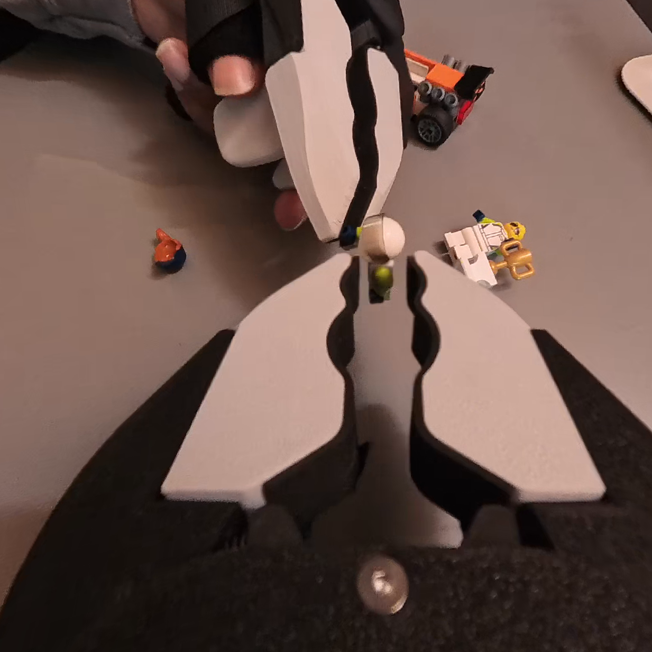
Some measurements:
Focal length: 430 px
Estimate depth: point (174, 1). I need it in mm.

184mm

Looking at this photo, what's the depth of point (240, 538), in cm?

6.8cm

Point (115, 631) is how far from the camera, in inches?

2.1in

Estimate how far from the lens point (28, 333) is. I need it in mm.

194mm

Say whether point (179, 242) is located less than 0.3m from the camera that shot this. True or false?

True

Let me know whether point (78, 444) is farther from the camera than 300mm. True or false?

False

